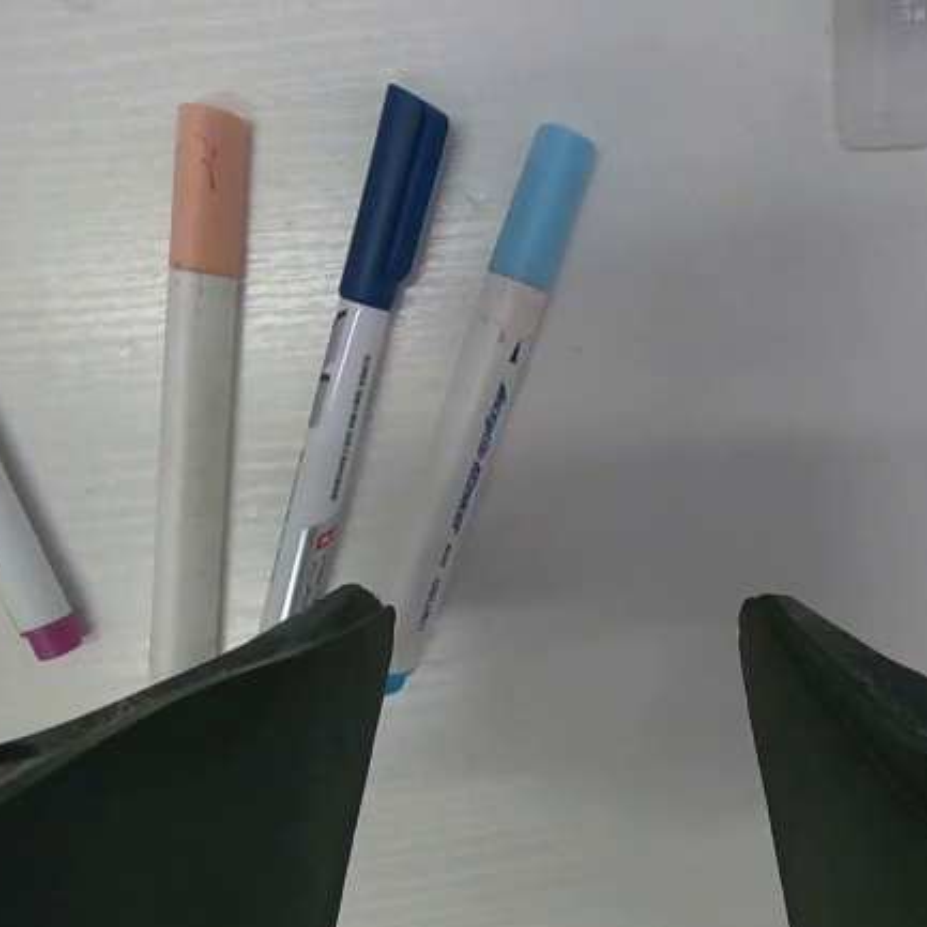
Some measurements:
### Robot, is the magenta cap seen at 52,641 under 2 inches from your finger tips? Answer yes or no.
no

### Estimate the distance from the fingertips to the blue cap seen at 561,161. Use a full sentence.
The distance from the fingertips to the blue cap seen at 561,161 is 3.4 inches.

